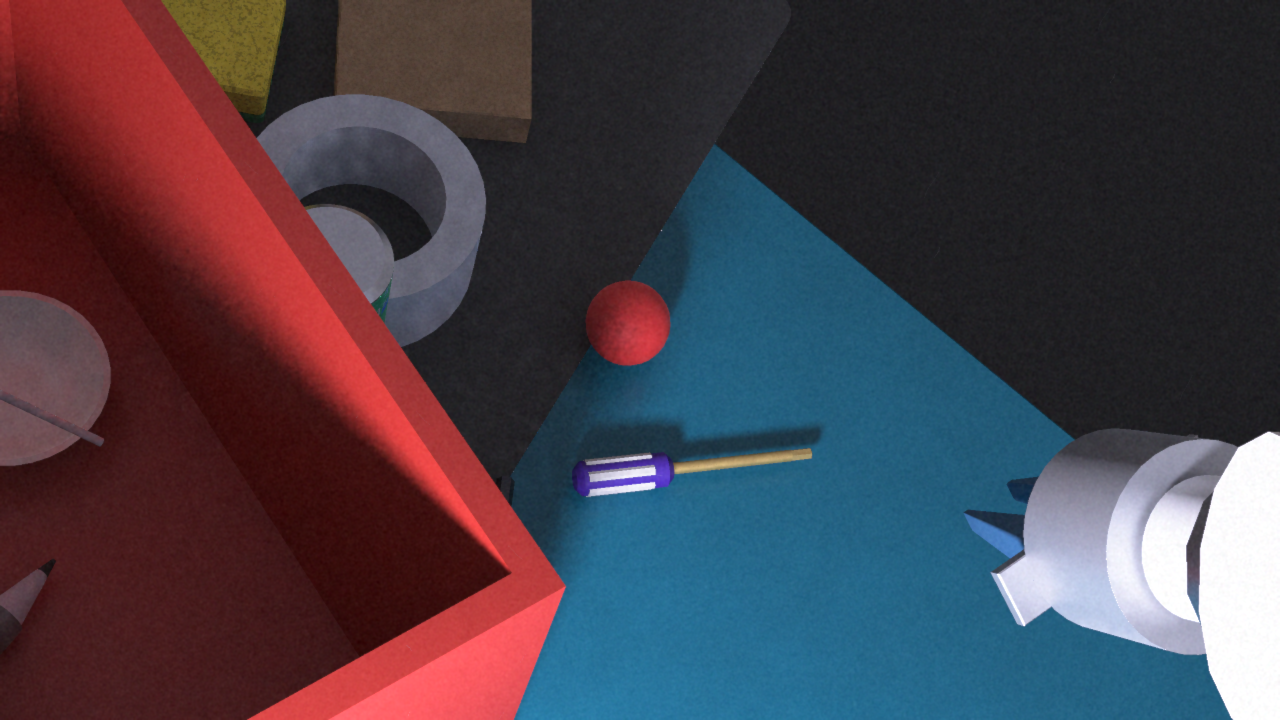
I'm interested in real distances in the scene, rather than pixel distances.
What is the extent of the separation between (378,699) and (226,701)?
22.8 centimetres

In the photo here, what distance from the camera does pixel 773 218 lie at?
3.641ft

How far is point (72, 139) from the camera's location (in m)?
0.975

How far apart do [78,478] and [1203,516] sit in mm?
495

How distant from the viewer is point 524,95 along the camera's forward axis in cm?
109.0

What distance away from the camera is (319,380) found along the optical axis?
829mm

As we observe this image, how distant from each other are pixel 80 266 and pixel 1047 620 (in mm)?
476

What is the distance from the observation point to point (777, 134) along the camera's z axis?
6.800 ft

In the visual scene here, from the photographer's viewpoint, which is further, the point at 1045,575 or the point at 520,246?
the point at 520,246

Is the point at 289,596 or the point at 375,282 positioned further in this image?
the point at 289,596

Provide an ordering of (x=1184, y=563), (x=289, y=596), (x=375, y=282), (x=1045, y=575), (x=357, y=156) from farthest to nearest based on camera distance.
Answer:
(x=357, y=156)
(x=289, y=596)
(x=375, y=282)
(x=1045, y=575)
(x=1184, y=563)

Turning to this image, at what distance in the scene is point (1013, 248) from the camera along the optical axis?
2.059 m

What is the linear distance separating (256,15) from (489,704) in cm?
41.9

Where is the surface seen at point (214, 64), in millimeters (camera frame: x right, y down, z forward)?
(-204, -142, 1061)

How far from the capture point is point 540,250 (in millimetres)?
1073

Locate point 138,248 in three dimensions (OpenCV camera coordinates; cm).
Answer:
(-21.8, -4.8, 96.2)

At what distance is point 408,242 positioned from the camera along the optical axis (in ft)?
3.483
